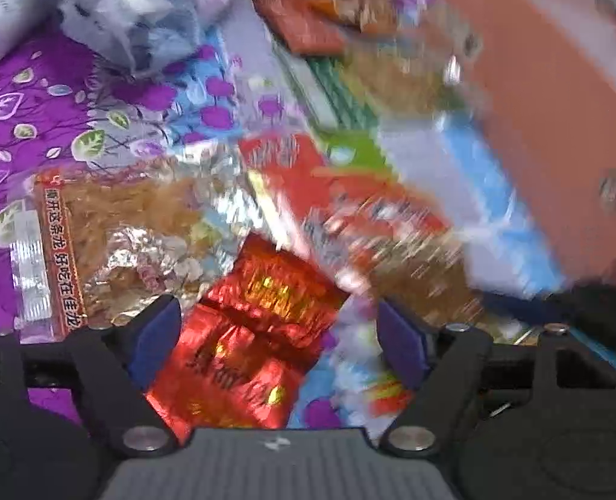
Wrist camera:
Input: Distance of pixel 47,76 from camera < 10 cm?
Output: No
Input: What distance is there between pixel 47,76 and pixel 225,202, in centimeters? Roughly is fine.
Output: 15 cm
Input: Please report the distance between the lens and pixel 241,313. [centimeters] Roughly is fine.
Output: 17 cm
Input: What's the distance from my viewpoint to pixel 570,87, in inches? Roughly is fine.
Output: 10 in
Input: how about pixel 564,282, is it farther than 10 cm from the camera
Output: Yes
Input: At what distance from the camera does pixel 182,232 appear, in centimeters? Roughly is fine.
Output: 20 cm
